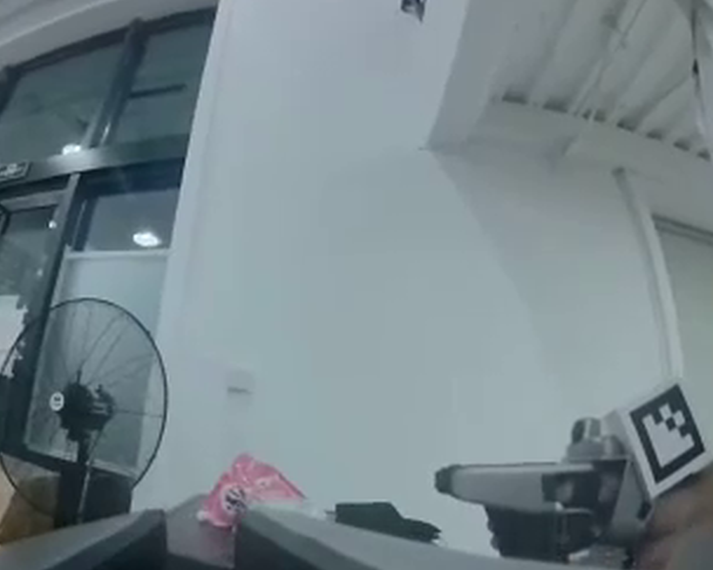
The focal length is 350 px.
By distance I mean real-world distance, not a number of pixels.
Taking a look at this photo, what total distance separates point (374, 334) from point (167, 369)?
849 millimetres

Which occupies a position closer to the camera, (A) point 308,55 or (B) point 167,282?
(B) point 167,282

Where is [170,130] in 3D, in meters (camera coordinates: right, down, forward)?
(-1.262, -1.199, 2.295)

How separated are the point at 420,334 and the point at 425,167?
0.812 meters

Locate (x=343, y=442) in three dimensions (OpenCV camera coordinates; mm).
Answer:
(-22, 579, 1273)

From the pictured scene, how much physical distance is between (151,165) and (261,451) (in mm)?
1858

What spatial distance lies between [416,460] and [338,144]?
1.453 m

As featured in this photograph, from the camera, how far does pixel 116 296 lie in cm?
168.3

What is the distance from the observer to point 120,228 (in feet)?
6.284

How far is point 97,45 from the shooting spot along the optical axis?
2717 mm

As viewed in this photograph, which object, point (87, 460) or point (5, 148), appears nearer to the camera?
point (87, 460)

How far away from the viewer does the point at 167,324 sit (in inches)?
51.92

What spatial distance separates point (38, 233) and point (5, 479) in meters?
1.760

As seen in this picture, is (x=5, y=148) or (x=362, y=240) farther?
(x=5, y=148)

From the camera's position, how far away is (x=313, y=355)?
1.374 meters

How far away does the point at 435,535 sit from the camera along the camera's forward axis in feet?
2.351

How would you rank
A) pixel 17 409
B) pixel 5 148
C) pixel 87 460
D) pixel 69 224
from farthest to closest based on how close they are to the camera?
pixel 5 148 > pixel 69 224 > pixel 17 409 > pixel 87 460

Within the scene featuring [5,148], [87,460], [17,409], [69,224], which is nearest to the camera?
[87,460]

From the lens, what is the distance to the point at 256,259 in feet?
4.892

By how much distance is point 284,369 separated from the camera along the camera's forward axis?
1.335 meters

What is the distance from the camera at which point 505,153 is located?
1.911 m

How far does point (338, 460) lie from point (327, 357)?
0.396 m

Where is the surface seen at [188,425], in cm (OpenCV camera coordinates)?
(-62.1, 54.8, 118.7)
